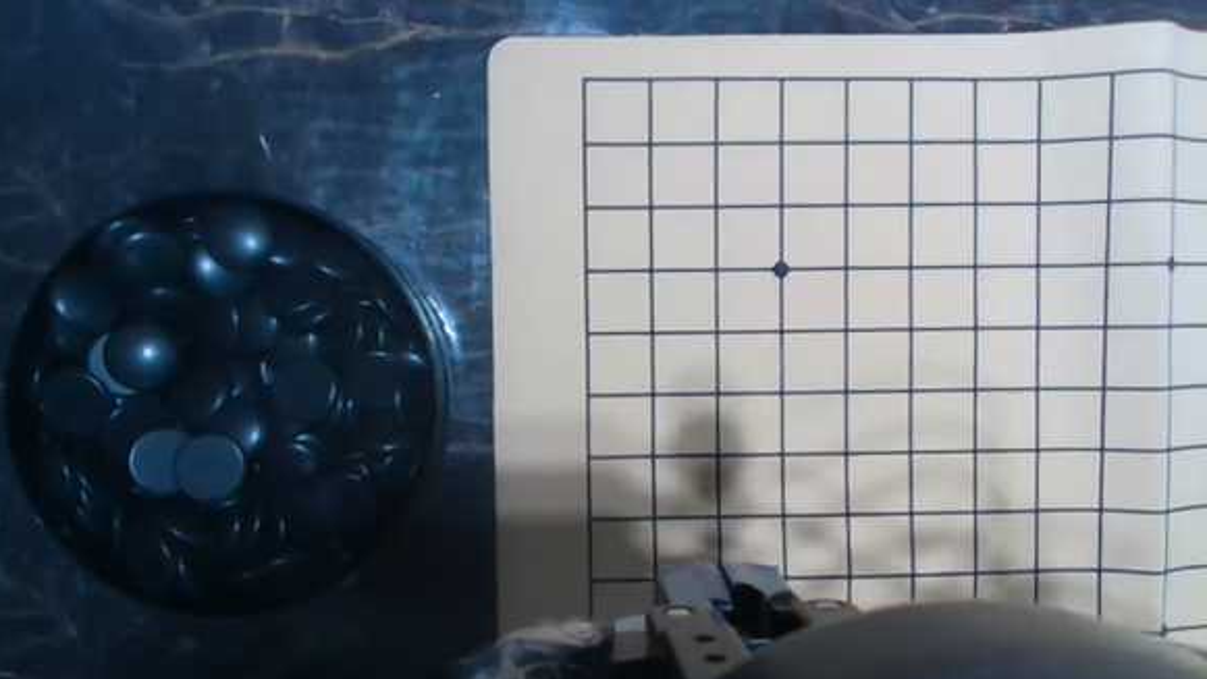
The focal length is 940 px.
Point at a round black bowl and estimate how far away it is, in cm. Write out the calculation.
Position in the image: (231, 387)
Opposite edges: (79, 562), (363, 239)
Apparent span = √((363 - 79)² + (562 - 239)²) = 430 px
Actual span ≈ 13.0 cm
Depth = focal length · actual span / apparent span = 940 · 13.0 / 430 = 28.4 cm
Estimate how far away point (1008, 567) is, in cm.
35.0
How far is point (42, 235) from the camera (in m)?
0.327
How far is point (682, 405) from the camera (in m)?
0.341
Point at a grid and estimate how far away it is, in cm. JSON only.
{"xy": [896, 252], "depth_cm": 34.3}
